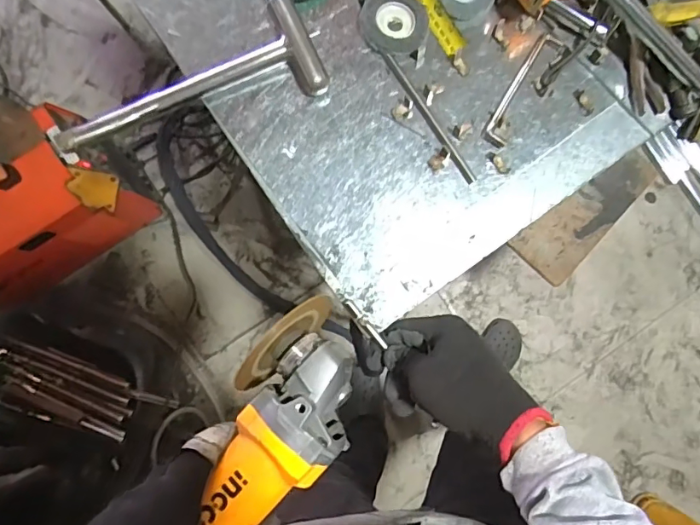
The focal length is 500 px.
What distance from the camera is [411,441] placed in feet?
4.380

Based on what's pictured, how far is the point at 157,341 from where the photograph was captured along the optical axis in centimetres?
140.5

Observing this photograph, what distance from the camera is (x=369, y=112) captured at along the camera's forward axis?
48.9 centimetres

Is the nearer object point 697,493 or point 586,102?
point 586,102

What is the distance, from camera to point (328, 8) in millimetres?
502

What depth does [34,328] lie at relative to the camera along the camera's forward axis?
3.975ft

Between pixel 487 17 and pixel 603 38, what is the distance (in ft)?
0.382

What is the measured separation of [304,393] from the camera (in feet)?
1.183

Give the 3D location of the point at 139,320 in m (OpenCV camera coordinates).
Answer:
(-0.549, 0.156, 1.392)

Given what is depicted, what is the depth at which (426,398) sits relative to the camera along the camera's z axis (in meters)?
0.400

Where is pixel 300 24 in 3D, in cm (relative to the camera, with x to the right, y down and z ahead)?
(-4.4, -22.1, 47.8)

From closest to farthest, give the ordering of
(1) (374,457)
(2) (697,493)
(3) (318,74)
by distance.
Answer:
(3) (318,74) < (1) (374,457) < (2) (697,493)

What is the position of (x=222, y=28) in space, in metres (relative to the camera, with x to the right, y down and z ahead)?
(-0.120, -0.226, 0.507)

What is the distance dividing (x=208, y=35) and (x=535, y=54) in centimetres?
32.0

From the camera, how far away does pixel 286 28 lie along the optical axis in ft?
1.565

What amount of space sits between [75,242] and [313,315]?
98.2 centimetres

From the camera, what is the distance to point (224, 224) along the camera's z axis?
1.395m

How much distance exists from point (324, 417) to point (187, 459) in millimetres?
97

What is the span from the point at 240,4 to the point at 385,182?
0.224 metres

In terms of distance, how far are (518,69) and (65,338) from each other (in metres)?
1.130

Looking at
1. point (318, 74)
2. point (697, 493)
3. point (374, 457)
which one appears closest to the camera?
point (318, 74)

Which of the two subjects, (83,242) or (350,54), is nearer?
(350,54)

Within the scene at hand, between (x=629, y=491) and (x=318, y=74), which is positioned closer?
(x=318, y=74)
